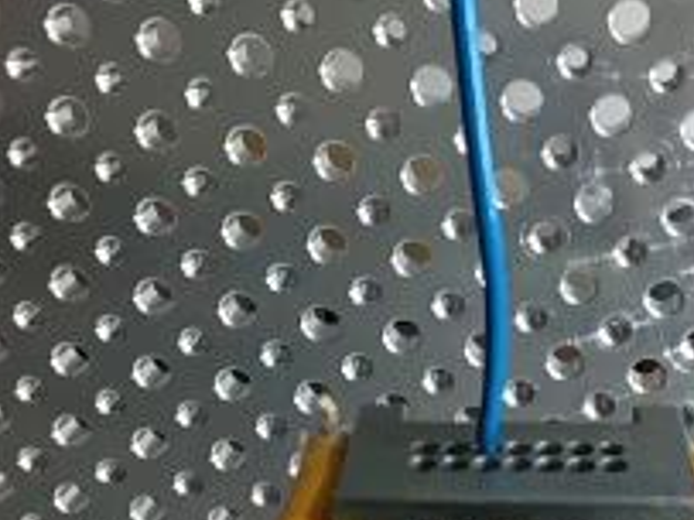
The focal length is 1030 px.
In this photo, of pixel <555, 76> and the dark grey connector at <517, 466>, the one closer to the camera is the dark grey connector at <517, 466>.
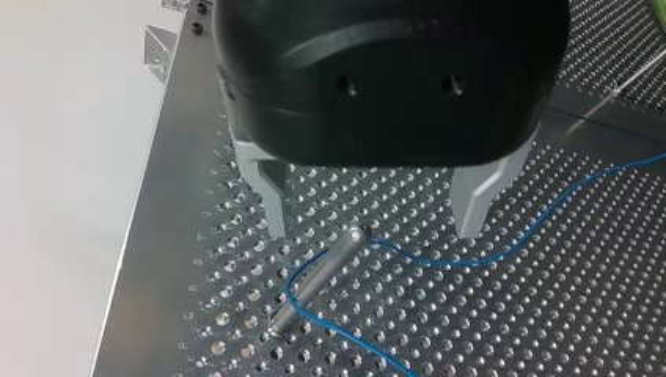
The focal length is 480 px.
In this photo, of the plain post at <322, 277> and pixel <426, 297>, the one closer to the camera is the plain post at <322, 277>.
